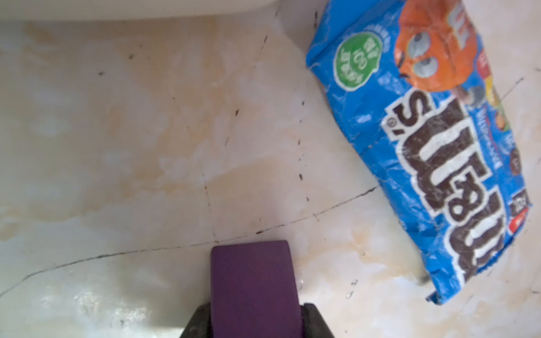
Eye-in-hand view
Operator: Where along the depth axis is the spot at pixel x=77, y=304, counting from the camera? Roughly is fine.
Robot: around 3 inches
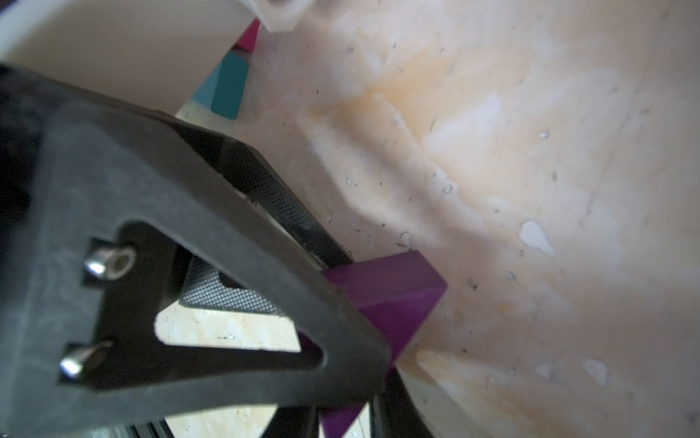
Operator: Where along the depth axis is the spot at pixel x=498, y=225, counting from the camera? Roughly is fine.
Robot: around 3 inches
